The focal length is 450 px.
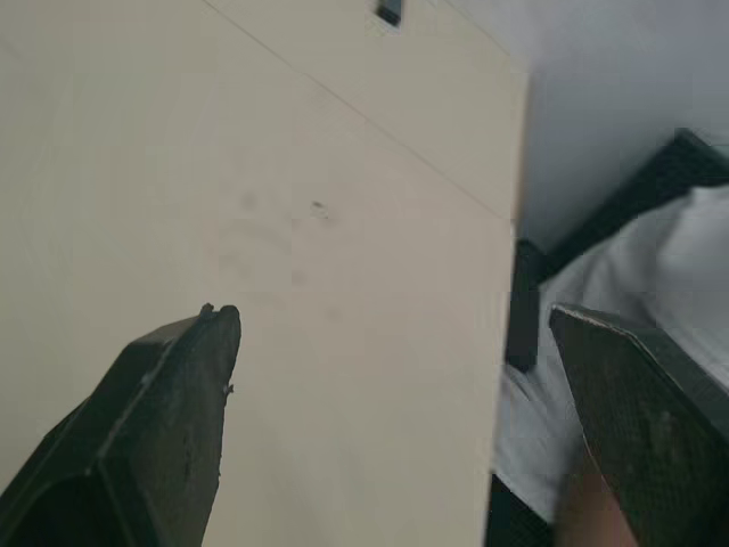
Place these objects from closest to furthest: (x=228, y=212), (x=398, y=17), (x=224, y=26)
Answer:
(x=228, y=212) → (x=224, y=26) → (x=398, y=17)

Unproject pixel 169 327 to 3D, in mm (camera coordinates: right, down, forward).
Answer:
(-35, 10, 80)

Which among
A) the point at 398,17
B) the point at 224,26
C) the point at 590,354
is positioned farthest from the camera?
the point at 398,17

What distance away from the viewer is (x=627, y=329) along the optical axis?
74 mm

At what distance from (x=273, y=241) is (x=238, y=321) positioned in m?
0.128

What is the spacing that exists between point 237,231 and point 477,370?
150mm

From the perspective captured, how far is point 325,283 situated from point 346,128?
0.465 ft

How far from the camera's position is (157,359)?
0.220ft

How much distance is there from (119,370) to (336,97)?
12.13 inches

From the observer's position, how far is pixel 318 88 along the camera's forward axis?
12.96 inches

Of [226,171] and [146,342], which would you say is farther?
[226,171]

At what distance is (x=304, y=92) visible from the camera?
317mm

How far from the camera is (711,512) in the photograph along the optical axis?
2.23 inches

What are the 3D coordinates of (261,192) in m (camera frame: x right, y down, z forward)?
(-0.056, -0.043, 0.242)

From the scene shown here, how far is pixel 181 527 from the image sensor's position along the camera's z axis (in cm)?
6.5

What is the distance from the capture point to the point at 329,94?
1.095ft

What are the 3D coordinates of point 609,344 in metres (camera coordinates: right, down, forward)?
(0.043, 0.013, 0.077)

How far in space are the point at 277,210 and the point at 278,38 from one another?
6.97 inches

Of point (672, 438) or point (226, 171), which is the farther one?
point (226, 171)

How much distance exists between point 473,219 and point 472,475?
19.1cm

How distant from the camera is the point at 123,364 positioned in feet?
0.215

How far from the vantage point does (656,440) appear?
2.59 inches

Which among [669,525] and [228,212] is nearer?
[669,525]
